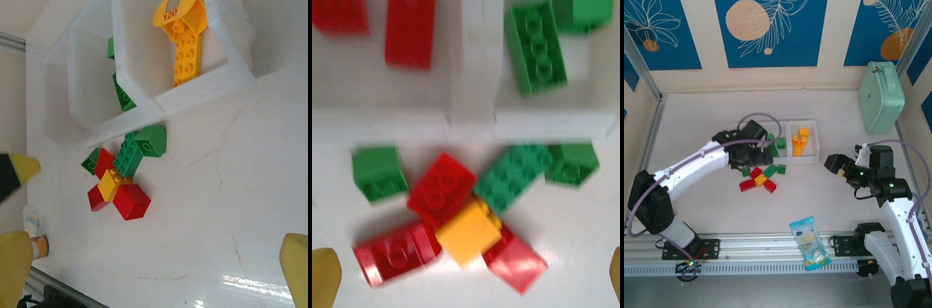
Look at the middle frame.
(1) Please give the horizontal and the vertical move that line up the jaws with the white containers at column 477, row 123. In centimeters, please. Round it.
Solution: right 0 centimeters, up 2 centimeters
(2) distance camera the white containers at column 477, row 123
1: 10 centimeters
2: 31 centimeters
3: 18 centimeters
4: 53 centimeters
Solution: 3
